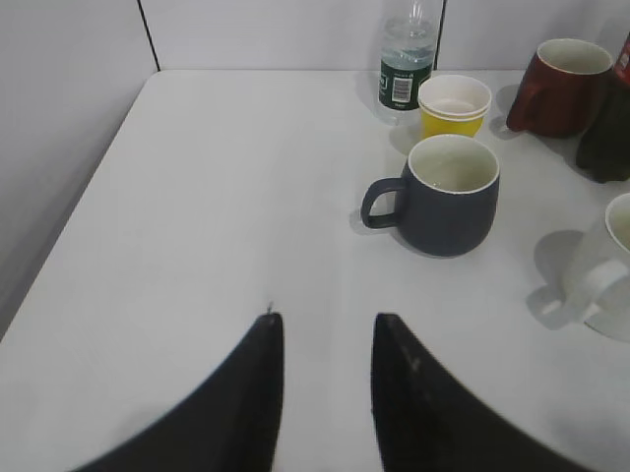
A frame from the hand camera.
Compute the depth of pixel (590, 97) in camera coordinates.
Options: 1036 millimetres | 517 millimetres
517 millimetres
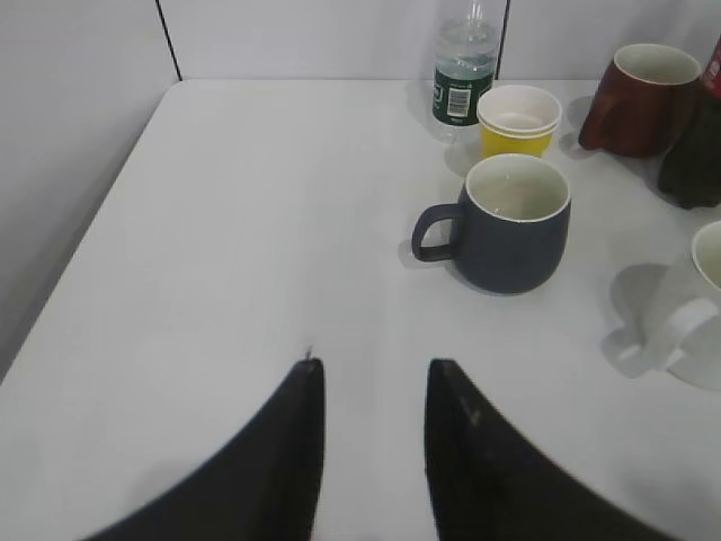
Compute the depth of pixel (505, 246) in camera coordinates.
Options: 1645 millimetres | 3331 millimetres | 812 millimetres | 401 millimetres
401 millimetres
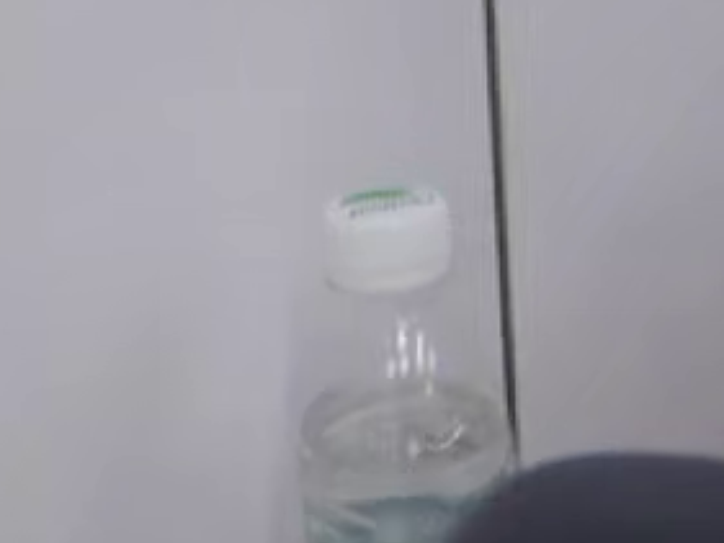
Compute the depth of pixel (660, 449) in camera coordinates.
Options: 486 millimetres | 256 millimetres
486 millimetres
